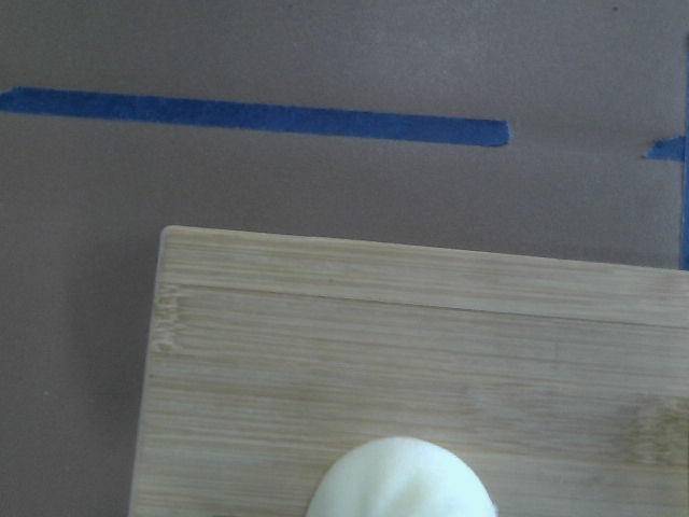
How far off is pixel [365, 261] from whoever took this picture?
approx. 6.6 in

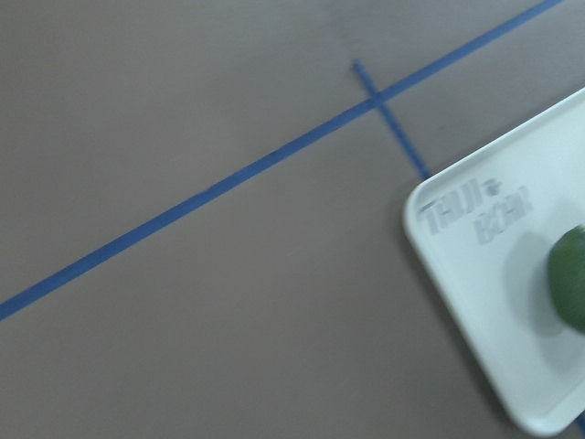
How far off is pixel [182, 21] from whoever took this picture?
approx. 13.5 in

